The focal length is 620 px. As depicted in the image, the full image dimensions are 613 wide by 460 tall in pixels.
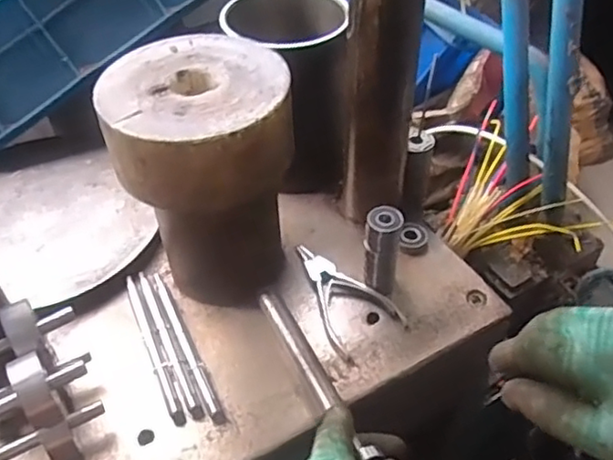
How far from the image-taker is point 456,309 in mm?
589

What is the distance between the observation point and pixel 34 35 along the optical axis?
0.675 meters

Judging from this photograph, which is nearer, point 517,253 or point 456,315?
point 456,315

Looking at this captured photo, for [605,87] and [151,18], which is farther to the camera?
[605,87]

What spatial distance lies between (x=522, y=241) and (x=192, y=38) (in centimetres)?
45.0

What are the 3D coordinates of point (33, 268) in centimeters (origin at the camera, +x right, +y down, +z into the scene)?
(-26.6, 3.8, 60.7)

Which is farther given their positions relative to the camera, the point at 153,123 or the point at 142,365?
the point at 142,365

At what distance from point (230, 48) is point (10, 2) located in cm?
31.0

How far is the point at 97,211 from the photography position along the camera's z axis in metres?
0.661

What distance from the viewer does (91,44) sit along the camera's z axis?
69.7 centimetres

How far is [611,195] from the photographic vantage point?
4.296ft

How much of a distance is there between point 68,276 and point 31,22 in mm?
285

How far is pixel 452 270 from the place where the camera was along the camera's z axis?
2.037 feet

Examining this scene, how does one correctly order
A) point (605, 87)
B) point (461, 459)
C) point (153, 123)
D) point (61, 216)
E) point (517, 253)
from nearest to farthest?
1. point (153, 123)
2. point (61, 216)
3. point (517, 253)
4. point (461, 459)
5. point (605, 87)

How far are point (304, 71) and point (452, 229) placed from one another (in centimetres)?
25.4

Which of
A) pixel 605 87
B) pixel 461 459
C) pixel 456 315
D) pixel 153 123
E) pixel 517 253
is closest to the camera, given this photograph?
pixel 153 123

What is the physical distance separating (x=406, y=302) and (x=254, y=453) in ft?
0.654

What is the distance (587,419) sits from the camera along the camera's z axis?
0.367 m

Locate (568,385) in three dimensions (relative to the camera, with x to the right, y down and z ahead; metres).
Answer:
(0.160, 0.095, 0.379)

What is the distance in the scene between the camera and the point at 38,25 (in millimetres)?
674

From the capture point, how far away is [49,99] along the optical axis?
701 mm

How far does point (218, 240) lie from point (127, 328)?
4.54 inches

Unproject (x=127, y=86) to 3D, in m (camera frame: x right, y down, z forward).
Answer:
(-0.136, -0.109, 0.473)
